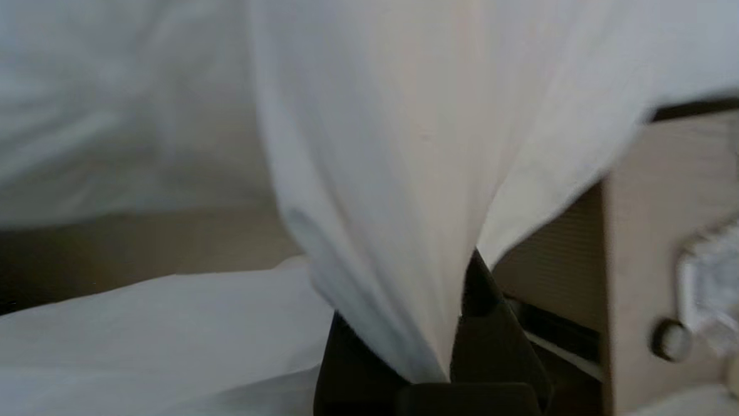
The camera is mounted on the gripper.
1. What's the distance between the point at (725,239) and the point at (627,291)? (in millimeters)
193 mm
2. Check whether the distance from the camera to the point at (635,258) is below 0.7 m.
Yep
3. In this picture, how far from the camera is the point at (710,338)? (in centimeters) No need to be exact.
58 cm
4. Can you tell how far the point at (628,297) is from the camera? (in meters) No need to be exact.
0.54 m
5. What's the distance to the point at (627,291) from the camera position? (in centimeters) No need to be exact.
53 cm
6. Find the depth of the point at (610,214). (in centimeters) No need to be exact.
51 cm
